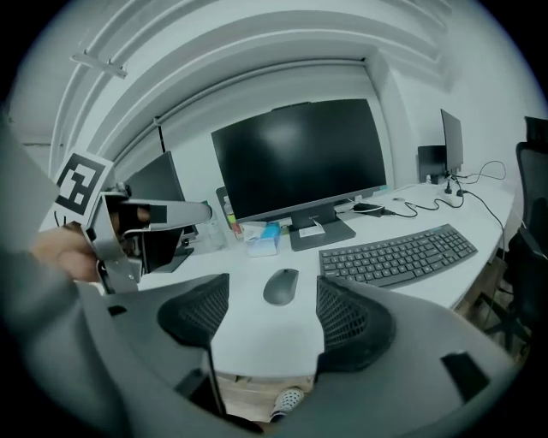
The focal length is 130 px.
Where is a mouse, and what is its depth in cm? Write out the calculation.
Location: (280, 285)
Opposite edges: (266, 283), (296, 289)
Apparent size = sqrt((296 - 266)^2 + (289 - 283)^2) = 31 px
Real size: about 6.4 cm
Depth = focal length * real size / apparent size = 130 * 6.4 / 31 = 26.8 cm
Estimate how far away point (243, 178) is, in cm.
38.6
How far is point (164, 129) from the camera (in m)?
0.74
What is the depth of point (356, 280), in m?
0.21
